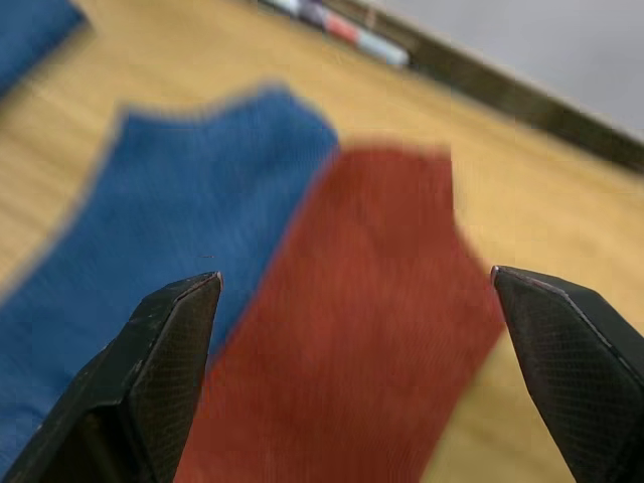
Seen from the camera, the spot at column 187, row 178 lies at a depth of 20.8 centimeters.
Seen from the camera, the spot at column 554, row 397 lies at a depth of 7.7 centimeters.
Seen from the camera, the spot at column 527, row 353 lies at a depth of 8.8 centimeters.
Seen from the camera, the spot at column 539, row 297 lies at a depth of 8.3 centimeters.
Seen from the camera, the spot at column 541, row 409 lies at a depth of 8.1 centimeters.
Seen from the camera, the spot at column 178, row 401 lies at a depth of 7.3 centimeters.
